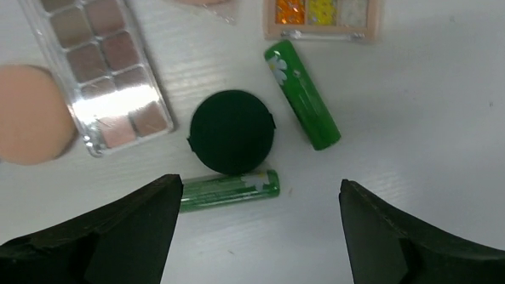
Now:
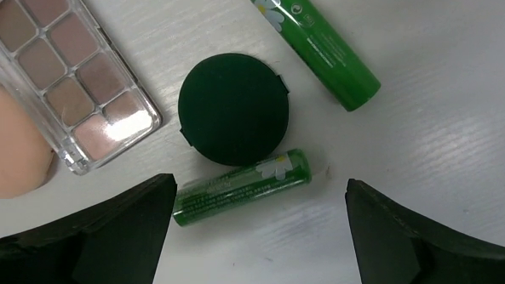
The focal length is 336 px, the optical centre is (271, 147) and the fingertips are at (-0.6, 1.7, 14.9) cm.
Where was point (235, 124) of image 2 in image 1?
[232, 142]
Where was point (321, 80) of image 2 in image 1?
[301, 124]
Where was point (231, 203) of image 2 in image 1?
[217, 201]
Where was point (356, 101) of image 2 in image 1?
[323, 144]
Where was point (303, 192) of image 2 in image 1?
[270, 203]
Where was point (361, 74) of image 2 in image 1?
[330, 126]
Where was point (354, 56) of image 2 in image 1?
[328, 113]
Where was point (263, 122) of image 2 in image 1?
[253, 145]
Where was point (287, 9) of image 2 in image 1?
[290, 72]
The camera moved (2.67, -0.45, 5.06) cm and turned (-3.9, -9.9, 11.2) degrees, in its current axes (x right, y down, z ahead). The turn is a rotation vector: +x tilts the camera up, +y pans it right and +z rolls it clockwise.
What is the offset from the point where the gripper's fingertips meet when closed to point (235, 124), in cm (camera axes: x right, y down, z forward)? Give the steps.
In image 1: (232, 142)
Lens distortion: small
Corrected for the turn = (232, 142) rotated by (3.9, 9.9, -11.2) degrees = (287, 121)
Parallax in x = 287 - 235 = 52 px
Pixels from centre = 287 - 271 = 16 px
Depth = (focal length * move right - pixels from centre * move ahead) / parallax = (336 * 2.67 - 16 * 5.06) / 52 = (897.12 - 80.96) / 52 = 816.16 / 52 = 15.7 cm
Right of the camera = (x - centre x) * depth / focal length = (235 - 271) * 15.7 / 336 = -1.7 cm
Down from the camera = (y - centre y) * depth / focal length = (124 - 147) * 15.7 / 336 = -1.1 cm
From the fingertips = (right, down, depth) - fingertips = (-1.7, -1.1, 15.7) - (-0.6, 1.7, 14.9) = (-1.1, -2.8, 0.8) cm
Would closing now pinch that exact spot? no
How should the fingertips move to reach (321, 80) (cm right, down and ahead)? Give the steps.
In image 1: (301, 124)
Lens distortion: small
Corrected for the turn = (301, 124) rotated by (3.9, 9.9, -11.2) degrees = (354, 89)
Parallax in x = 354 - 321 = 33 px
Pixels from centre = 354 - 271 = 83 px
Depth = (focal length * move right - pixels from centre * move ahead) / parallax = (336 * 2.67 - 83 * 5.06) / 33 = (897.12 - 419.98) / 33 = 477.14 / 33 = 14.5 cm
Right of the camera = (x - centre x) * depth / focal length = (321 - 271) * 14.5 / 336 = 2.2 cm
Down from the camera = (y - centre y) * depth / focal length = (80 - 147) * 14.5 / 336 = -2.9 cm
From the fingertips = (right, down, depth) - fingertips = (2.2, -2.9, 14.5) - (-0.6, 1.7, 14.9) = (2.8, -4.6, -0.4) cm
Would closing now pinch that exact spot? no
